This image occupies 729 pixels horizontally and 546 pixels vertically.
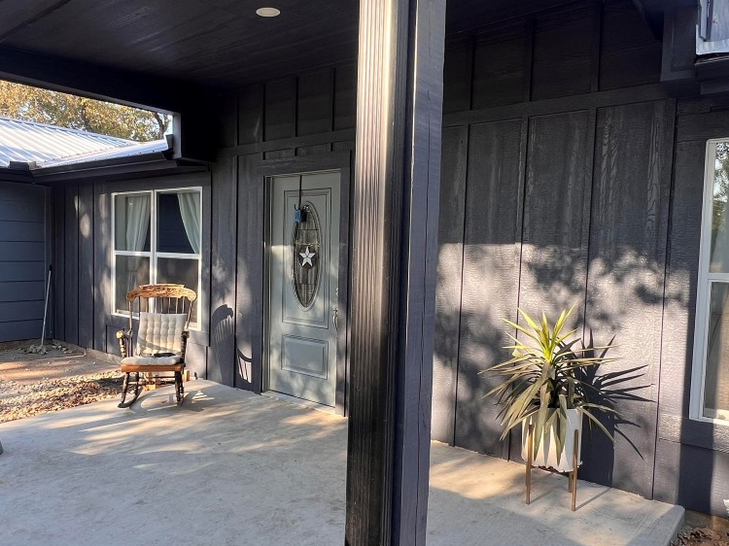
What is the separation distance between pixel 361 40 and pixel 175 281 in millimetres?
5145

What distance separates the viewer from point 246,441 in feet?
12.8

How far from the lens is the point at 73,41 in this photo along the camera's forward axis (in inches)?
153

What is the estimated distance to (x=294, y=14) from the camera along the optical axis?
3563mm

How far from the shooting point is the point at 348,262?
4.40 meters

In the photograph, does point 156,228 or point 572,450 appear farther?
point 156,228

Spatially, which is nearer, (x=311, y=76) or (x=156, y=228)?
(x=311, y=76)

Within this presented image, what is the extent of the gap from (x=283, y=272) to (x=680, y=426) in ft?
10.1

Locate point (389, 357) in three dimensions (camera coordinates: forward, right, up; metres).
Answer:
(1.31, 0.05, -0.19)

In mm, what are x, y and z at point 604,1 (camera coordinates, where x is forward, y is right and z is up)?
(3318, 1298, 1480)

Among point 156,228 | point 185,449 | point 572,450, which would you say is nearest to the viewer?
point 572,450

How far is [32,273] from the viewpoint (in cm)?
751

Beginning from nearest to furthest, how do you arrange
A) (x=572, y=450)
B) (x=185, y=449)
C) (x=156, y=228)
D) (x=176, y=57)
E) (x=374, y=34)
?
(x=374, y=34)
(x=572, y=450)
(x=185, y=449)
(x=176, y=57)
(x=156, y=228)

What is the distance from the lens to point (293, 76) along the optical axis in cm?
478

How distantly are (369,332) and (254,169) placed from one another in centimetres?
406

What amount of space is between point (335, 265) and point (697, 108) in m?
2.54

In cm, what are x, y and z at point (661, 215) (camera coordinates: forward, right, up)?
(318, 154, 30)

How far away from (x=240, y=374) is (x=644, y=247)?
3.50 m

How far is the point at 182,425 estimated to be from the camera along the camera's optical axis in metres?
4.21

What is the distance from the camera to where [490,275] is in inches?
148

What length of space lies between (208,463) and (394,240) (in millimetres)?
2704

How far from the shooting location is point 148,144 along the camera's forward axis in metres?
6.46
